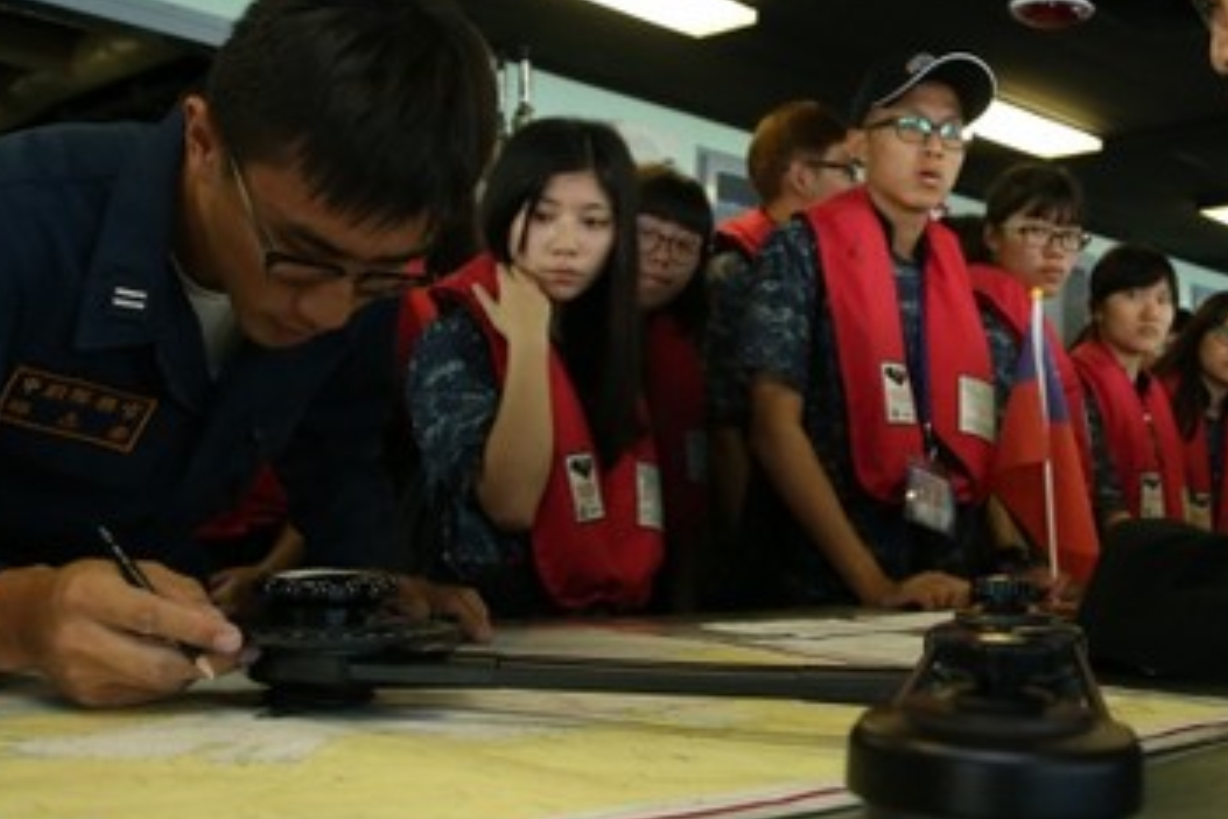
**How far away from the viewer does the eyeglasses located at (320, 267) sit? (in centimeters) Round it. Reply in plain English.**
Relative to the camera, the eyeglasses located at (320, 267) sits at a depth of 117 cm.

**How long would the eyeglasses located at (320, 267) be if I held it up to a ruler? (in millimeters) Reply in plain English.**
The estimated length of the eyeglasses located at (320, 267) is 134 mm.

